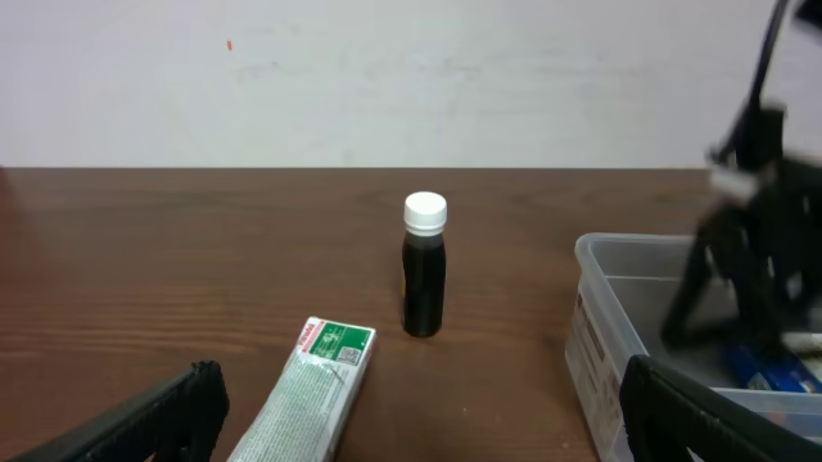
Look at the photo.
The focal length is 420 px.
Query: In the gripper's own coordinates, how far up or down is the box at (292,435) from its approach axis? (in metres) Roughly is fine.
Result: down 0.13
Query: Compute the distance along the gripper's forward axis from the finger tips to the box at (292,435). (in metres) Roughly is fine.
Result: 0.09
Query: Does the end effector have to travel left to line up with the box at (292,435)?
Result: yes
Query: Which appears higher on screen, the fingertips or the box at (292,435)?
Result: the fingertips
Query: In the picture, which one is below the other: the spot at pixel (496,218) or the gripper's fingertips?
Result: the gripper's fingertips
